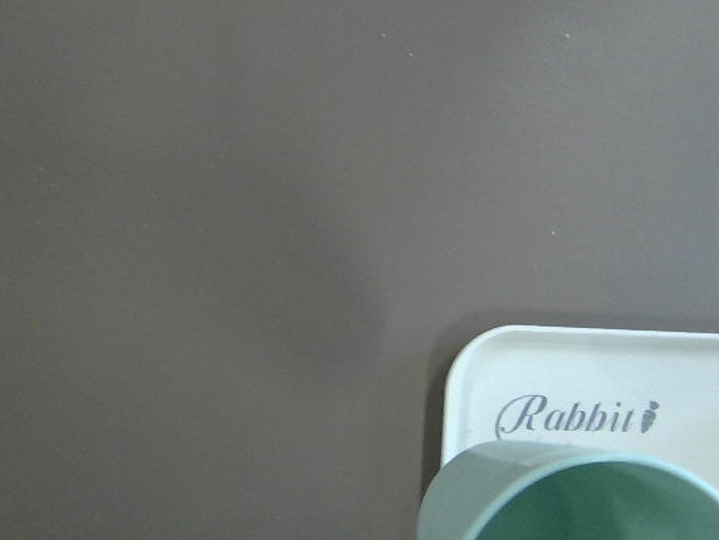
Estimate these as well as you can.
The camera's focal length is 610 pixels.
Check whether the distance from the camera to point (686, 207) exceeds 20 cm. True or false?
true

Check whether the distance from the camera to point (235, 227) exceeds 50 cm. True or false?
false

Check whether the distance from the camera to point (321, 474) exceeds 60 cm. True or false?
false

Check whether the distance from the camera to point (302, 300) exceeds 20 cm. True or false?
true

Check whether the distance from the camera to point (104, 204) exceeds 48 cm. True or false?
false

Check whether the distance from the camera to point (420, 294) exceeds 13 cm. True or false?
true

